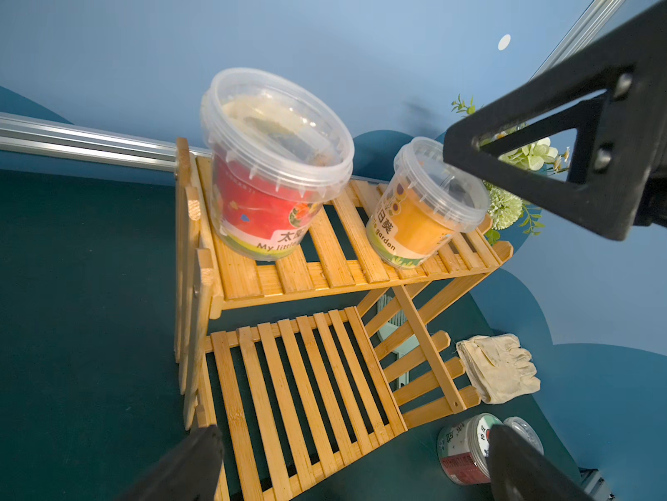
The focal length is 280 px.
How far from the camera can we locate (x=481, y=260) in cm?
27.1

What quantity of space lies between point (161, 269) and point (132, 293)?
47mm

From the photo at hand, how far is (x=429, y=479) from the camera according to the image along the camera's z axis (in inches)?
15.31

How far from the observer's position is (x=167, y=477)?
2.58 inches

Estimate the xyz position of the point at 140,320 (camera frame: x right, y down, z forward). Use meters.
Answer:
(-0.243, 0.085, 0.372)

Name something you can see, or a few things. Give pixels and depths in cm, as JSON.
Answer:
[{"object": "seed container", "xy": [422, 208], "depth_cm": 15.8}]

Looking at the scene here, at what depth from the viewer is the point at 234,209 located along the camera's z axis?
0.139m

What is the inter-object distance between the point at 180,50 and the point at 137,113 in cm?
10.6

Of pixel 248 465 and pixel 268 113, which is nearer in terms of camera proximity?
pixel 268 113

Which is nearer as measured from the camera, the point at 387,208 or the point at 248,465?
the point at 387,208

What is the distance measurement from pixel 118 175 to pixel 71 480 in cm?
38.8

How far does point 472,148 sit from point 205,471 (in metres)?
0.151

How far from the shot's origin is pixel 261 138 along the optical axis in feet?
0.398

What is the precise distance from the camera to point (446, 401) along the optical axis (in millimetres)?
341

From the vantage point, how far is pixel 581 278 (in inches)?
21.75

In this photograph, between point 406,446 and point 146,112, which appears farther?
point 146,112

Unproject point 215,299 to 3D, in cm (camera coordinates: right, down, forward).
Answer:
(-5.7, 2.3, 14.1)

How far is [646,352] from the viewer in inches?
18.47
